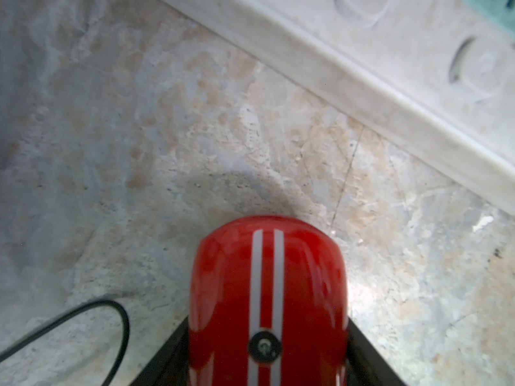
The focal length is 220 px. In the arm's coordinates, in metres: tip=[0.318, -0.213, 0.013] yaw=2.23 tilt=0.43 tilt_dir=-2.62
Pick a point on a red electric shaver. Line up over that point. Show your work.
Red electric shaver: pixel (268, 284)
Spot straight below the gripper: (266, 318)
Gap right in the image ≈ -0.001 m
Gap up in the image ≈ 0.027 m
Image right, in the arm's axes = (cos(yaw), sin(yaw)) = (cos(2.23), sin(2.23)) = (-0.612, 0.790)
Image up, in the arm's axes = (-sin(yaw), cos(yaw)) = (-0.790, -0.612)
Move = gap right × image right + gap up × image up = -0.001 × (-0.612, 0.790) + 0.027 × (-0.790, -0.612) = (-0.021, -0.017) m
Target = tip + move = (0.318, -0.213) + (-0.021, -0.017) = (0.297, -0.230) m
Distance to move = √((-0.021)² + (-0.017)²) = 0.027 m
Already lined up (within 0.02 m)? 0.027 ≥ 0.02, so no
